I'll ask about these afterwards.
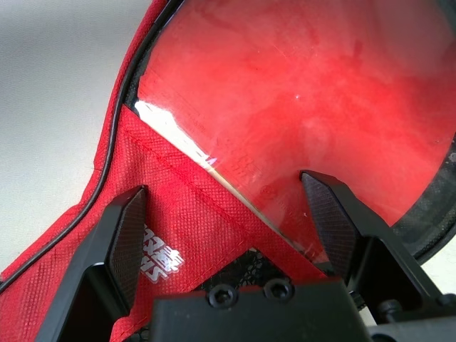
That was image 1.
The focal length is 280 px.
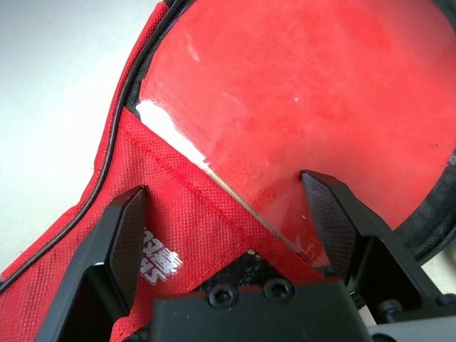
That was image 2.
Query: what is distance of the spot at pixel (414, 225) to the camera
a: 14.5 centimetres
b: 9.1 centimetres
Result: a: 14.5 centimetres
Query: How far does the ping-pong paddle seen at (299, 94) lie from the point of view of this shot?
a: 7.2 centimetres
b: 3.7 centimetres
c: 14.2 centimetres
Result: c: 14.2 centimetres
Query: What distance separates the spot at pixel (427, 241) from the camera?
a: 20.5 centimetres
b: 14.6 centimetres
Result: b: 14.6 centimetres
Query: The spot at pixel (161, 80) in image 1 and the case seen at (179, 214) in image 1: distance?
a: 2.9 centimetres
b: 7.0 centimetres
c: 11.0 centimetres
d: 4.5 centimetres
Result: b: 7.0 centimetres
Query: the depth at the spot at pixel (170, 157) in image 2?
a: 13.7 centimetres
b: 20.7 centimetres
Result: a: 13.7 centimetres
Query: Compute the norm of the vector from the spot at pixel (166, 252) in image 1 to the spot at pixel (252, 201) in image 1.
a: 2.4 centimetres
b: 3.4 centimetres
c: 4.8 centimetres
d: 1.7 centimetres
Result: c: 4.8 centimetres
